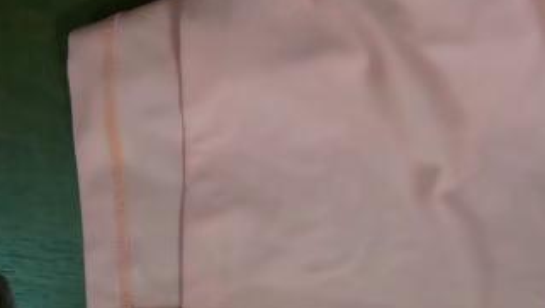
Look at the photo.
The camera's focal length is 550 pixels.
The estimated depth of the surface at x=44, y=53 from the camera is 21.6 centimetres.
The surface at x=138, y=188 and the surface at x=44, y=53 sit about 6.5 centimetres from each other.
Taking depth into account, the surface at x=415, y=131 and the surface at x=60, y=53 are 14.4 centimetres apart.
The segment joining the surface at x=85, y=206 and the surface at x=126, y=68 has a length of 6.1 centimetres.
The distance between the lens and the surface at x=85, y=206 is 23.4 centimetres.
The surface at x=138, y=188 is at a depth of 23.1 centimetres.
The surface at x=415, y=131 appears at a camera distance of 22.0 centimetres.
